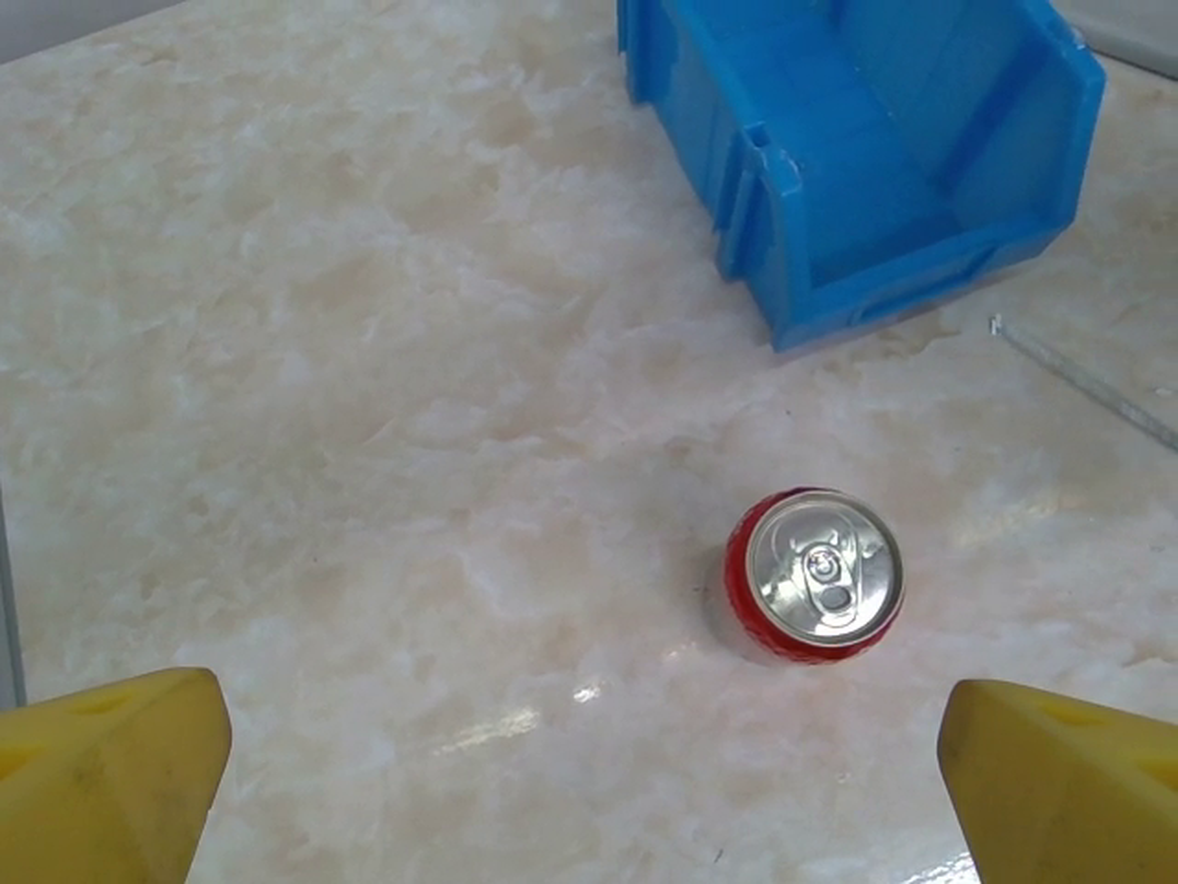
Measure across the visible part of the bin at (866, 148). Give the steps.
Real span ~ 19.6 cm
Edges: (687, 175), (1083, 175)
Span in the image = 1083 - 687 = 396 px
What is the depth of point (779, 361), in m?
0.40
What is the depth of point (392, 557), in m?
0.38
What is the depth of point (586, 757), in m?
0.34
